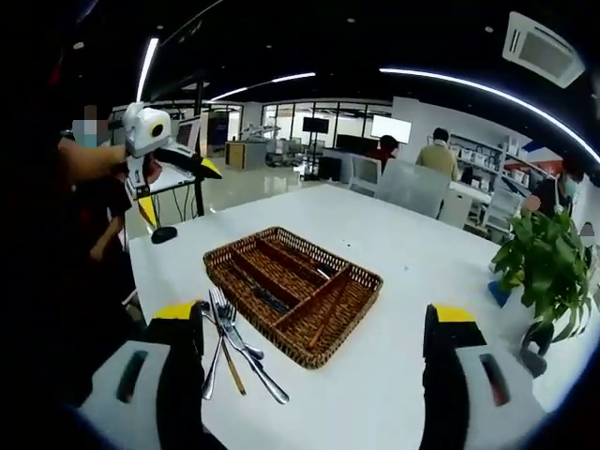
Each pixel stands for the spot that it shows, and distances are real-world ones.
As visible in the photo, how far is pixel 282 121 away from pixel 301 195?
228.68 inches

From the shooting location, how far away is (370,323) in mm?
356

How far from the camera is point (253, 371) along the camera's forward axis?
22.8 centimetres

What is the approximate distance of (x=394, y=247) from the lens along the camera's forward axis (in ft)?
2.106

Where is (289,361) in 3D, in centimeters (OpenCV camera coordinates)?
(-3.7, 23.6, 26.2)

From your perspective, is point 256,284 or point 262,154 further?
point 262,154

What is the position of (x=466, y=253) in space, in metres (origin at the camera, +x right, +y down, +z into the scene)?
(0.648, 0.148, 0.633)

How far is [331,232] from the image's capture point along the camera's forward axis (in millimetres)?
696

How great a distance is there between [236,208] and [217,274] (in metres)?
0.479

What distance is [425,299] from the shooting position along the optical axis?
1.381ft

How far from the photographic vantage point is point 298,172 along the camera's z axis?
545.4cm

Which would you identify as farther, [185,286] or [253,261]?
[253,261]

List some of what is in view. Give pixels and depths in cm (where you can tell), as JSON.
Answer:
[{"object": "spoon", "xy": [257, 352], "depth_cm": 26.4}, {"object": "potted green plant", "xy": [544, 272]}, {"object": "white table", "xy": [394, 253], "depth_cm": 60.6}, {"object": "brown wicker cutlery tray", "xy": [356, 281], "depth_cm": 46.0}]

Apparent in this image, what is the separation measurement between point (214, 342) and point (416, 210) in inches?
48.45

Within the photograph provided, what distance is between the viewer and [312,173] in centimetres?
498.4

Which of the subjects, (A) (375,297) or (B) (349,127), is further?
(B) (349,127)

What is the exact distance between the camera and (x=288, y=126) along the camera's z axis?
586.9cm

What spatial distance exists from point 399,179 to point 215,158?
239.98 inches
